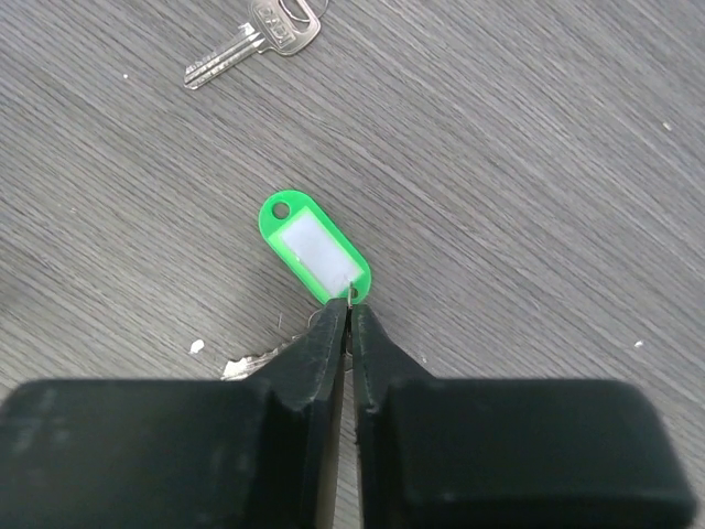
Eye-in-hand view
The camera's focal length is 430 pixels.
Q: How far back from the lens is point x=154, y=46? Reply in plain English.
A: The distance from the camera to point x=154, y=46 is 14.8 cm.
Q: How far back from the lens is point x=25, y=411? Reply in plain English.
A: The distance from the camera to point x=25, y=411 is 3.4 cm.
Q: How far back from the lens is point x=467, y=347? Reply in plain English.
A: The distance from the camera to point x=467, y=347 is 16.2 cm.
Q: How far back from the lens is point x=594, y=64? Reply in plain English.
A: The distance from the camera to point x=594, y=64 is 17.3 cm.
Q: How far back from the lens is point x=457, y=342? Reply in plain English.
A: The distance from the camera to point x=457, y=342 is 16.2 cm.
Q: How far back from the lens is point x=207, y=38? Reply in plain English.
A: The distance from the camera to point x=207, y=38 is 15.0 cm.
